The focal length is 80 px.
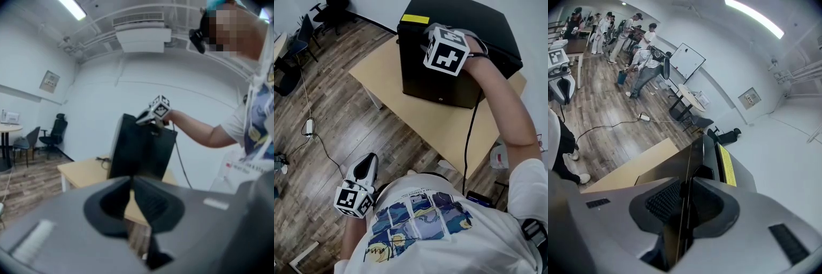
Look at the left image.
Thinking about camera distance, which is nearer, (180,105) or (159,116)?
(159,116)

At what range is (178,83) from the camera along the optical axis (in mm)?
1226

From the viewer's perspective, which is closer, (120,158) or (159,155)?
(120,158)

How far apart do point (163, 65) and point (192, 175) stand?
2127mm

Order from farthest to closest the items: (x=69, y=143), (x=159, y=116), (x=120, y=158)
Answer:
(x=69, y=143) > (x=120, y=158) > (x=159, y=116)

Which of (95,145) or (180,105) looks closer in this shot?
(180,105)

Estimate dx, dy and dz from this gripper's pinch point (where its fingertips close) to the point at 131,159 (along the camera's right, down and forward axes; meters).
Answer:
(-0.029, 0.085, 0.366)

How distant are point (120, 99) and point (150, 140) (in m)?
1.28

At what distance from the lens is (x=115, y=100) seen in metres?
1.48

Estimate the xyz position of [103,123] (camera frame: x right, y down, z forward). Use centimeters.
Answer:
(-65.2, -26.3, 151.2)

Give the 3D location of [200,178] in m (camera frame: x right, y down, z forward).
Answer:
(1.075, 0.700, 1.088)

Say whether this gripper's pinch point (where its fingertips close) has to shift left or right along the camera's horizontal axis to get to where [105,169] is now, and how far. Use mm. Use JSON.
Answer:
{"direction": "left", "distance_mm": 291}

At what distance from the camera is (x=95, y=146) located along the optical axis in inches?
60.59

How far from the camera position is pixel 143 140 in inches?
19.01

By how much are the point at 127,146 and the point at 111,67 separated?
7.043 ft

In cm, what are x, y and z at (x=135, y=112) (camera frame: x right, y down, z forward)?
(-2.1, -43.7, 137.8)

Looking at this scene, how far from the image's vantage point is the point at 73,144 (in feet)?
5.58

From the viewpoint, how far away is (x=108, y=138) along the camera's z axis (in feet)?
4.85

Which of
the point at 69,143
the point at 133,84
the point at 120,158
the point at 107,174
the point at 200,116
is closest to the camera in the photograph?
the point at 120,158

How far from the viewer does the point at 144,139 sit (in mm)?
484

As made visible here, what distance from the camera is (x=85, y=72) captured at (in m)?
1.77

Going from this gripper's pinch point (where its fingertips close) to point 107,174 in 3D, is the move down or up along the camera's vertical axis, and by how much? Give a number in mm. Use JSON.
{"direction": "down", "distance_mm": 213}

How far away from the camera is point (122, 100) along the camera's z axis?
1.44 metres

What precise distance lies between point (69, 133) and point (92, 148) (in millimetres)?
943

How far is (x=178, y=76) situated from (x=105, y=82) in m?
1.57

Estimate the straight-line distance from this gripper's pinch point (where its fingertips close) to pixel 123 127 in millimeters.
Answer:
359

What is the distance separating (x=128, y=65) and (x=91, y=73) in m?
1.10
